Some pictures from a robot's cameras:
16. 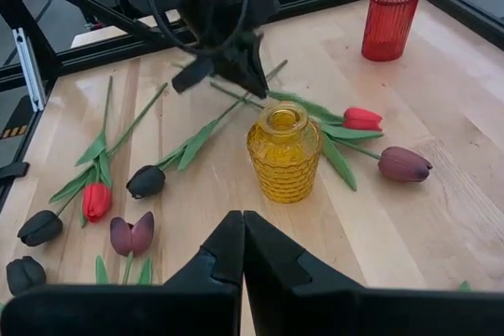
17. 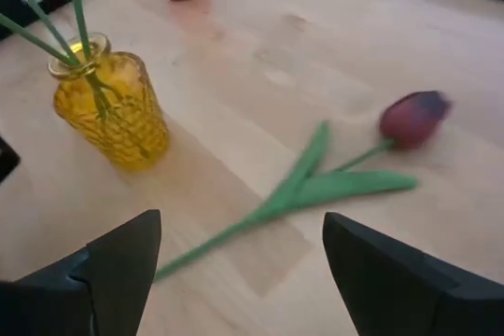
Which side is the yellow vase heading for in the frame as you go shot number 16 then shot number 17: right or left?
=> left
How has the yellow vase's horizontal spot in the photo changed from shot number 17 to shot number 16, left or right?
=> right
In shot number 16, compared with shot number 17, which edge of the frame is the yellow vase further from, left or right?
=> left
